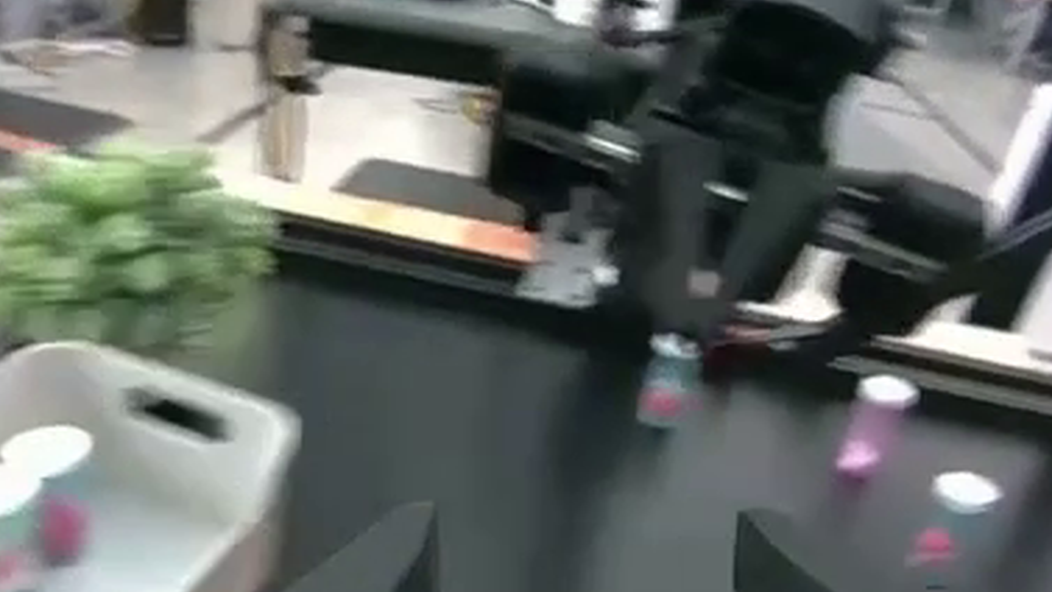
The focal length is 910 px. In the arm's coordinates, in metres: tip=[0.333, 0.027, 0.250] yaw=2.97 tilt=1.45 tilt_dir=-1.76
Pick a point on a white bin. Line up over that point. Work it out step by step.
White bin: at (168, 476)
Where the gripper would land: below the image
Error right in the image: about -0.147 m
Error up in the image: about 0.281 m
Image right, in the arm's axes = (cos(yaw), sin(yaw)) = (cos(2.97), sin(2.97)) = (-0.985, 0.171)
Image up, in the arm's axes = (-sin(yaw), cos(yaw)) = (-0.171, -0.985)
Move = error right * image right + error up * image up = -0.147 * (-0.985, 0.171) + 0.281 * (-0.171, -0.985) = (0.097, -0.302) m
New position = tip + move = (0.333, 0.027) + (0.097, -0.302) = (0.430, -0.275) m
Distance to move = sqrt(0.097^2 + (-0.302)^2) = 0.317 m
Lined up before the move (within 0.02 m)? 0.317 >= 0.02, so no
